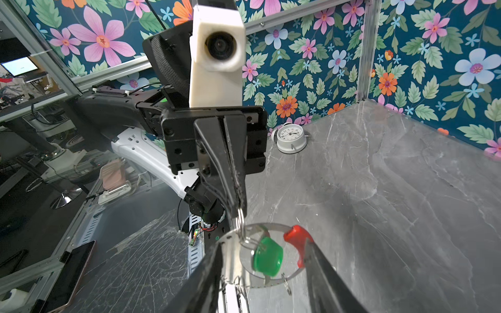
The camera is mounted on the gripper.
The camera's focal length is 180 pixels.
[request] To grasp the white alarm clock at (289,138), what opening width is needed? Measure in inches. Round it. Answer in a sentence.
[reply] It measures about 4 in.
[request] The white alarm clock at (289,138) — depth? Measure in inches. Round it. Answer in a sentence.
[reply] The depth is 26 in.
